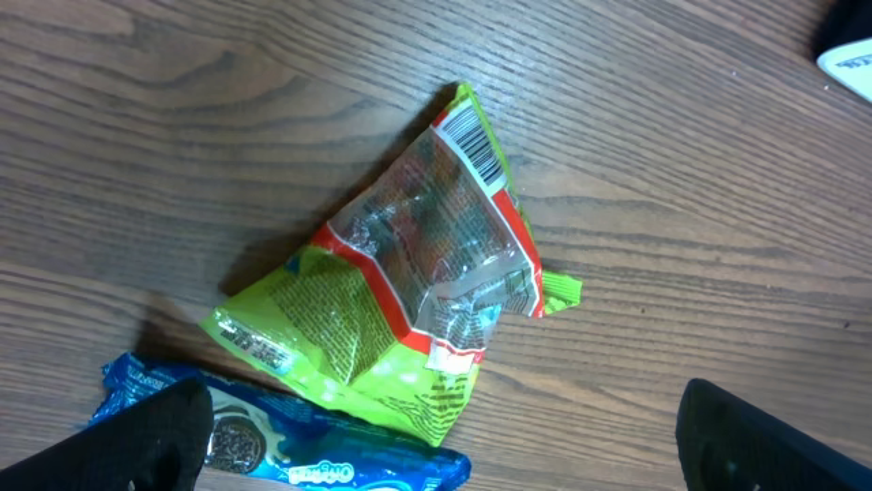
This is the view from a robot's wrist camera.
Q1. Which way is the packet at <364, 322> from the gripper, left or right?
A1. left

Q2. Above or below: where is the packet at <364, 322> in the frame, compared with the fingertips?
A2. above

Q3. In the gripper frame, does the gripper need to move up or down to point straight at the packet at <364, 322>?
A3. down

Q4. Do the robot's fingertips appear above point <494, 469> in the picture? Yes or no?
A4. yes

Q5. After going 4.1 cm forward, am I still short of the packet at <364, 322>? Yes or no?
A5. yes

